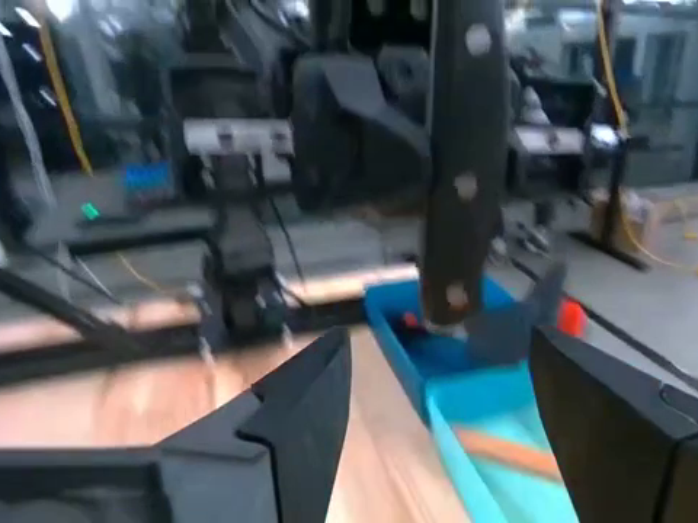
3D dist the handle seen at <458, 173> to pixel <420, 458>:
40 centimetres
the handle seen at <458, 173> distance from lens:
12 centimetres
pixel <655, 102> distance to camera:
355 centimetres
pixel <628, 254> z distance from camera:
289 centimetres
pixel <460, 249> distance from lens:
13 centimetres
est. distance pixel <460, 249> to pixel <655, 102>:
440 centimetres
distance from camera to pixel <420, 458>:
46 centimetres
